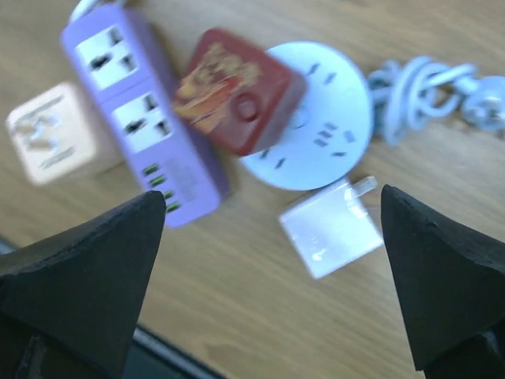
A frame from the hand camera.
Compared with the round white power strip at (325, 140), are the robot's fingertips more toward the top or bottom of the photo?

Bottom

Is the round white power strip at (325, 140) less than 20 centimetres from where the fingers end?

Yes

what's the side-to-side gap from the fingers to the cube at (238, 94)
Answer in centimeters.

Left: 1.9 centimetres

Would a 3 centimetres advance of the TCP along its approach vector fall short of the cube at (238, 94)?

Yes

